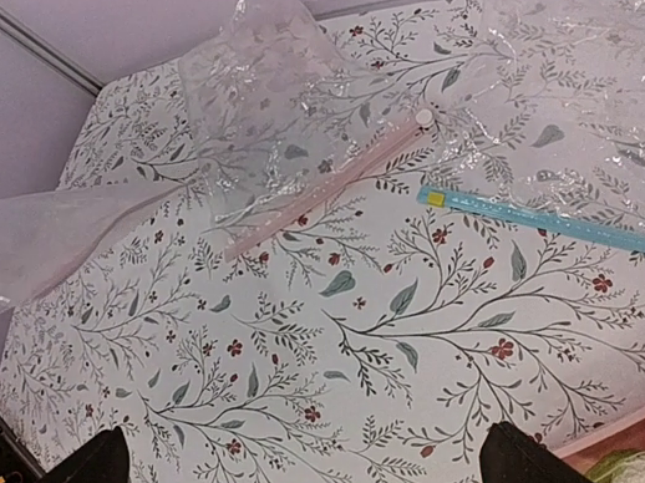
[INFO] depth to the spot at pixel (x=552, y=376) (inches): 10.4
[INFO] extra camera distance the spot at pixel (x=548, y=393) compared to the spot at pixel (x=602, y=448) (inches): 1.9
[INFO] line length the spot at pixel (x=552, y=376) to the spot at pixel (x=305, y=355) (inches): 8.0
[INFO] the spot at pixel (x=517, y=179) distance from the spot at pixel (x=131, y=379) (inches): 17.9
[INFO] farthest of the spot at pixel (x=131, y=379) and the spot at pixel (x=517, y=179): spot at pixel (x=131, y=379)
